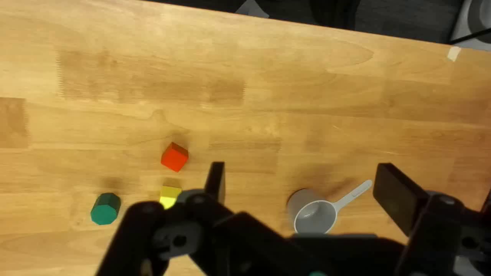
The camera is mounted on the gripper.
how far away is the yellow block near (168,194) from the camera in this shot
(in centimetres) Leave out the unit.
48

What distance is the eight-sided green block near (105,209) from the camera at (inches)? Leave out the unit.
17

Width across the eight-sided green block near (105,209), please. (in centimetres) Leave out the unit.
4

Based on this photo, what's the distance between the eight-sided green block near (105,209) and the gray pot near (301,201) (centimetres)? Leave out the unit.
34

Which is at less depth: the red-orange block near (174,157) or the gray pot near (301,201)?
red-orange block

